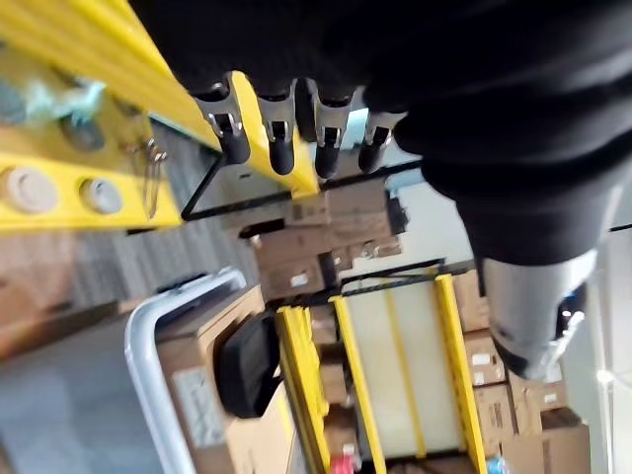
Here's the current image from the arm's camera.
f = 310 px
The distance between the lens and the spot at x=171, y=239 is 124.1 cm.
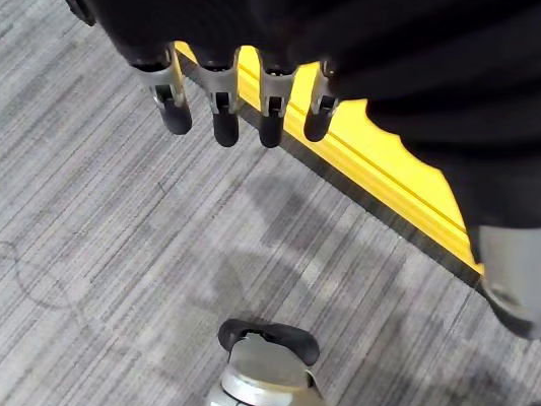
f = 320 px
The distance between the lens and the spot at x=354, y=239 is 63.1 cm.
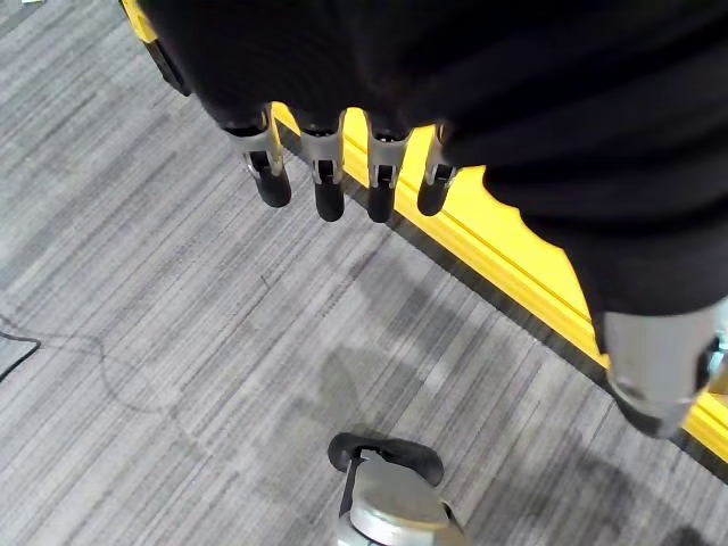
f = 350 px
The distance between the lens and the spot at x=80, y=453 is 54.2 cm.
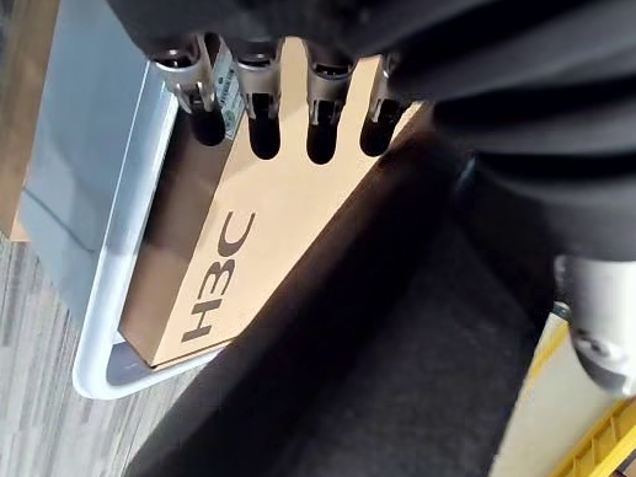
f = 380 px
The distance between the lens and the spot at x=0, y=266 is 73.8 cm.
